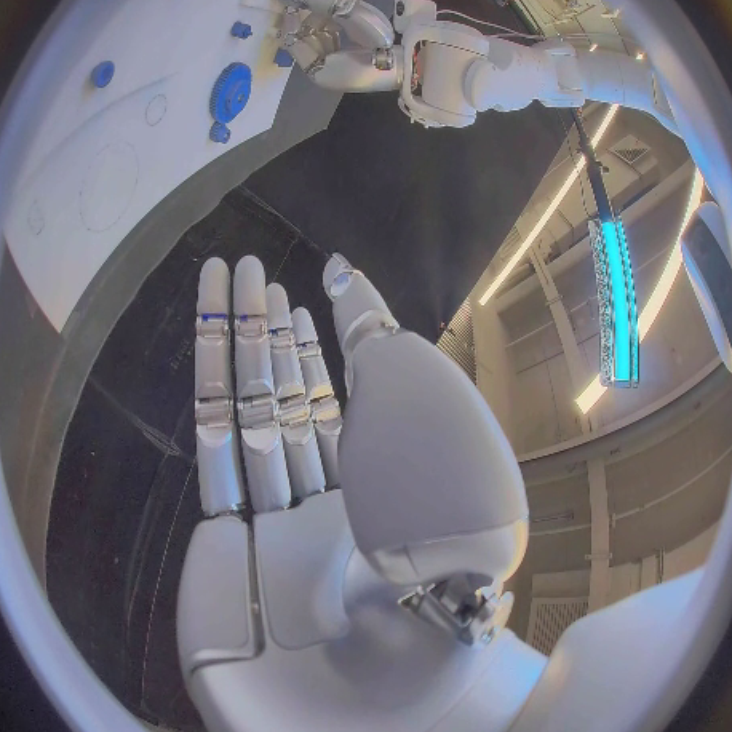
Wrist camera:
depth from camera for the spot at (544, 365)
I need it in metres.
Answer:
Relative to the camera, the spot at (544, 365) sits at a depth of 2.08 metres.
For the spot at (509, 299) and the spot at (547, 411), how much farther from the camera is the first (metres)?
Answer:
The additional distance from the camera to the spot at (509, 299), beyond the spot at (547, 411), is 0.83 metres.
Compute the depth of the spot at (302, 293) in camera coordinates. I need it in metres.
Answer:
The estimated depth of the spot at (302, 293) from the camera is 0.82 metres.
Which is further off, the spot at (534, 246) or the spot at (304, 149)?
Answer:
Of the spot at (534, 246) and the spot at (304, 149), the one sitting further away is the spot at (534, 246).
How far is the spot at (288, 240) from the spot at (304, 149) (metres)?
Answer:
Taking depth into account, the spot at (288, 240) and the spot at (304, 149) are 0.34 metres apart.
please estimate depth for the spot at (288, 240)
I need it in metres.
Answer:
The spot at (288, 240) sits 0.81 metres from the camera.
